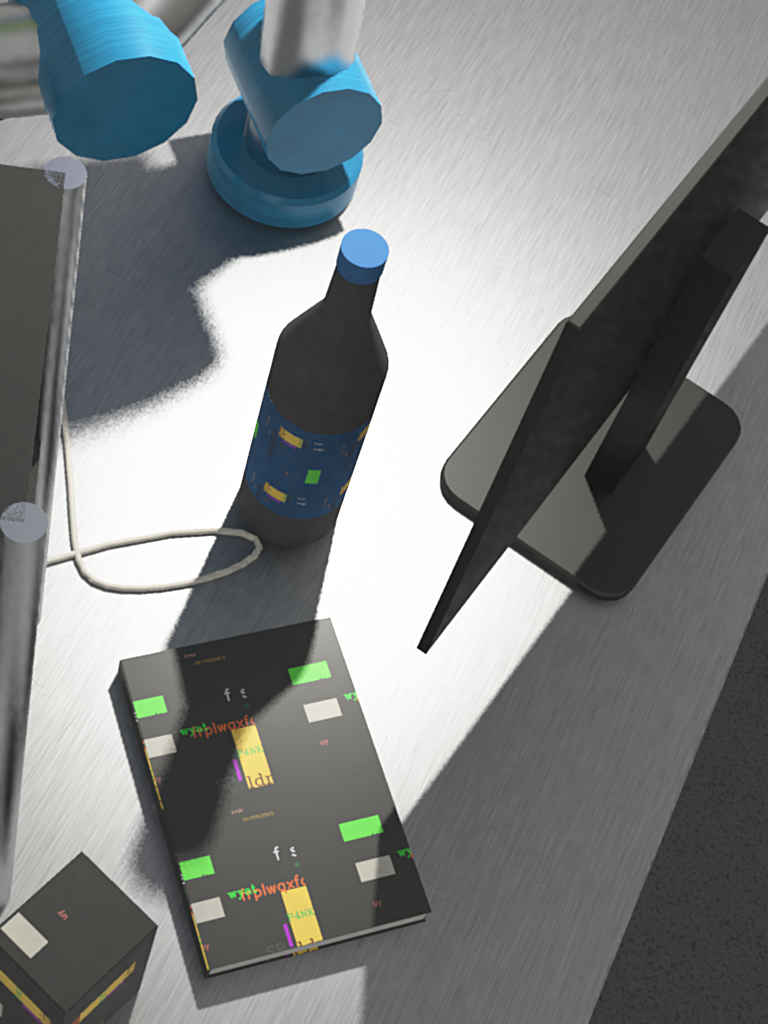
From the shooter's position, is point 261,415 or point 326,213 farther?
point 326,213

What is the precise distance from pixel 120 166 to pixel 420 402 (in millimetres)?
313

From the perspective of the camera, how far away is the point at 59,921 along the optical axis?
1.128 m

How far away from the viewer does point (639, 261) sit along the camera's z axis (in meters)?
1.018

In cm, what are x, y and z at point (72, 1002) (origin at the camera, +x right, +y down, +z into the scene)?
(-17.5, 27.5, 110.5)

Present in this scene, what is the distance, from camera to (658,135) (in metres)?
1.712

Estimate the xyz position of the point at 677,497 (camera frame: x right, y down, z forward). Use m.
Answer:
(0.224, -0.011, 1.506)

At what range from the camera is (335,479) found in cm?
136.0

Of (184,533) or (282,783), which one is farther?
(184,533)

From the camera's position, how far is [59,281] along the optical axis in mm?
1022

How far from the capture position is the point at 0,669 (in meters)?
0.964

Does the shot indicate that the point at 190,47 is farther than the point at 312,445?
Yes

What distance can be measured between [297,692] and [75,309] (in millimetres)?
361

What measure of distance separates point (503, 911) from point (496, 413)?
395mm

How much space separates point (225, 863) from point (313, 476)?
0.267 metres

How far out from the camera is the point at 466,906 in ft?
4.309

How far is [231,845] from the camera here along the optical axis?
1283 millimetres
